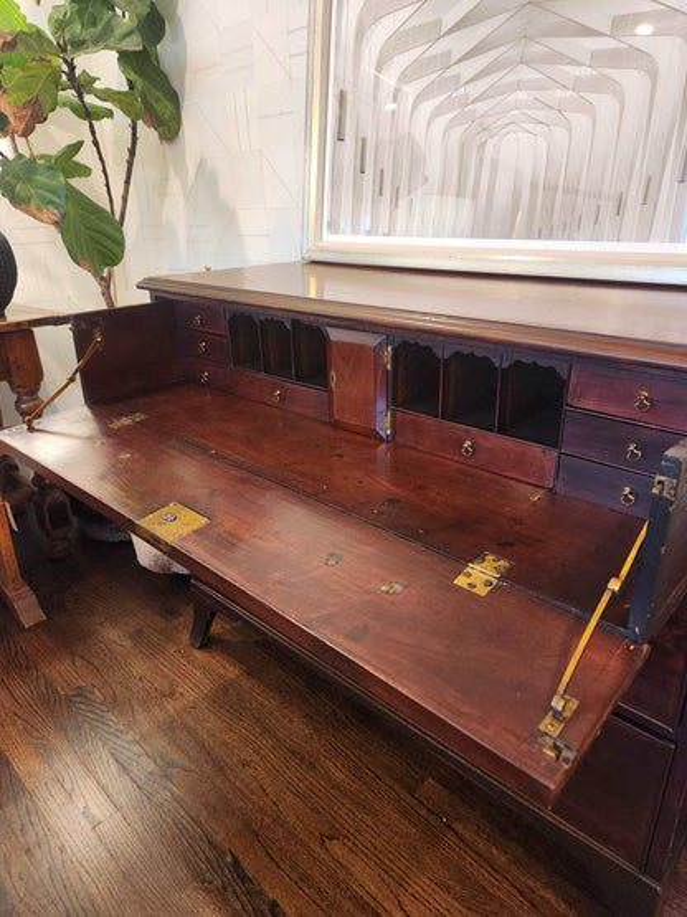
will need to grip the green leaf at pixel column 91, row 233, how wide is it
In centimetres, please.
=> The breadth of the green leaf at pixel column 91, row 233 is about 15.2 centimeters.
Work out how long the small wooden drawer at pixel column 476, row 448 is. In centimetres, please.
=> The estimate for the length of the small wooden drawer at pixel column 476, row 448 is 27.1 centimeters.
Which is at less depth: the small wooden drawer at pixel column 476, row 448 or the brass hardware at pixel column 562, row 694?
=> Of the brass hardware at pixel column 562, row 694 and the small wooden drawer at pixel column 476, row 448, the one nearer the lens is the brass hardware.
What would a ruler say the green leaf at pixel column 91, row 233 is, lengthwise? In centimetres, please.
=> At its longest, the green leaf at pixel column 91, row 233 measures roughly 23.9 centimeters.
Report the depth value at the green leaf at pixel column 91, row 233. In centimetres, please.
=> The distance between the lens and the green leaf at pixel column 91, row 233 is 192.9 centimeters.
